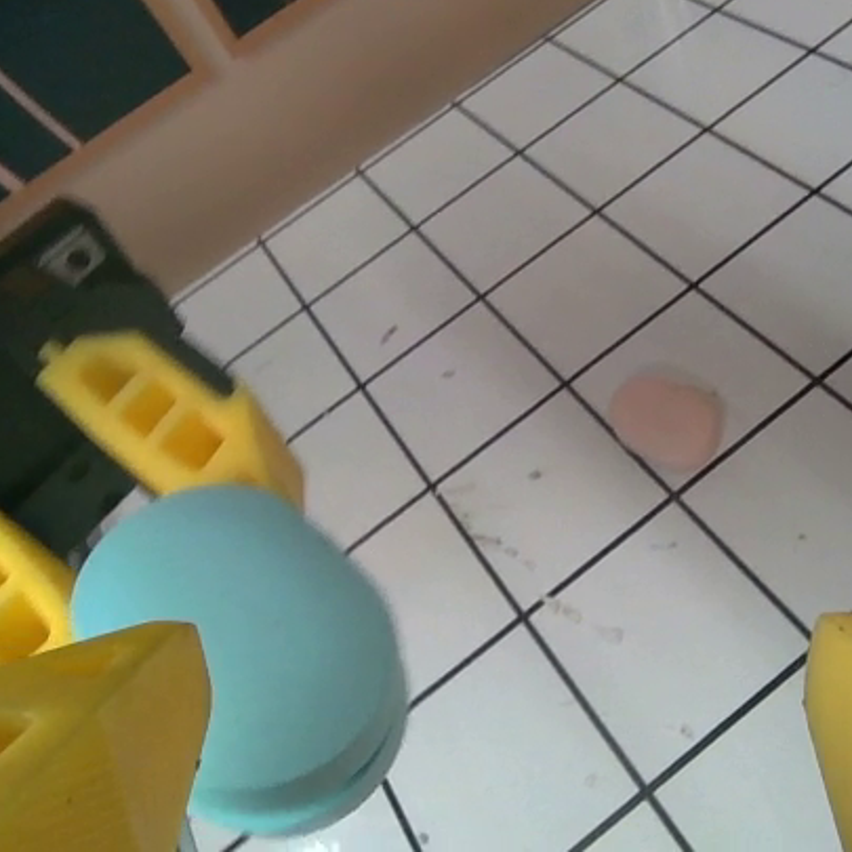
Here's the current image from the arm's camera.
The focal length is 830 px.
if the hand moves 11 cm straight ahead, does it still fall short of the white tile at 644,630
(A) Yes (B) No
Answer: A
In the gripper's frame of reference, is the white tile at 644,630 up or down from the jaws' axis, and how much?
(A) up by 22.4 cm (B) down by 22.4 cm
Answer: B
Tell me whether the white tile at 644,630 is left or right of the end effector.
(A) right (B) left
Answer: A
